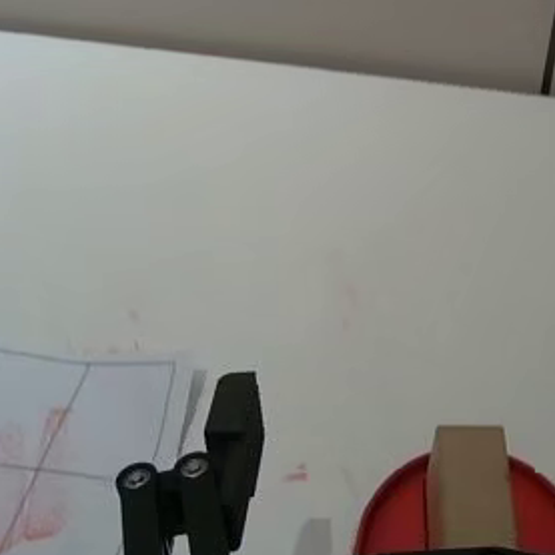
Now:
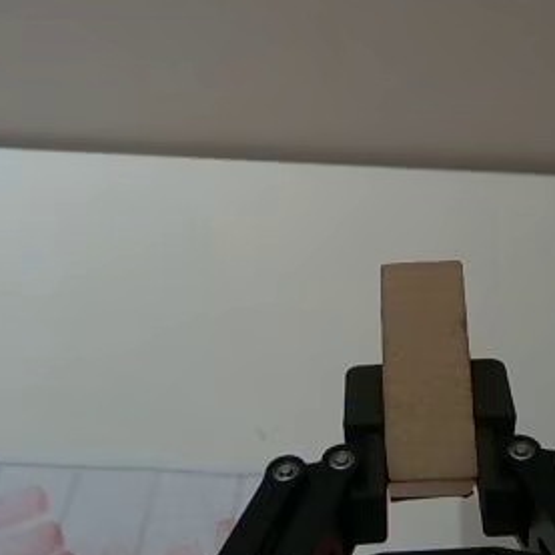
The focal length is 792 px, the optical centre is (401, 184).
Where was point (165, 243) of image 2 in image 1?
[56, 122]
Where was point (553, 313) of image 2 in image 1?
[477, 228]
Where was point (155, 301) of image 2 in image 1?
[32, 178]
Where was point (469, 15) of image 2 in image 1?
out of view
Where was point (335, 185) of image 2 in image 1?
[257, 82]
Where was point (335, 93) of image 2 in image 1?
out of view
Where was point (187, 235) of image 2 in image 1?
[83, 117]
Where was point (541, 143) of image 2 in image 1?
[489, 57]
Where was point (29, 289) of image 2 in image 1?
out of view
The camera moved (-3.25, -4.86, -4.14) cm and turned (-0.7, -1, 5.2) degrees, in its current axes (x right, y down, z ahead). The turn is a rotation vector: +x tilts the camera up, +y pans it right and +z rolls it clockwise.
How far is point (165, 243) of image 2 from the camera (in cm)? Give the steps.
In image 1: (56, 122)
Lens distortion: small
With the camera's turn undone = (56, 122) rotated by (0.7, 1, -5.2) degrees = (67, 143)
Parallax in y = 143 − 243 = -100 px
Pixels from centre = 143 − 184 = -41 px
Depth = (focal length × move down − pixels from centre × move ahead) / parallax = (792 × (-4.86) − (-41) × (-4.14)) / (-100) = (-3849.12 − 169.74) / (-100) = -4018.86 / (-100) = 40.2 cm
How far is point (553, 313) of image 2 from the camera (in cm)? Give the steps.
In image 1: (477, 228)
Lens distortion: small
With the camera's turn undone = (477, 228) rotated by (0.7, 1, -5.2) degrees = (494, 211)
Parallax in y = 211 − 313 = -102 px
Pixels from centre = 211 − 184 = 27 px
Depth = (focal length × move down − pixels from centre × move ahead) / parallax = (792 × (-4.86) − 27 × (-4.14)) / (-102) = (-3849.12 − (-111.78)) / (-102) = -3737.34 / (-102) = 36.6 cm
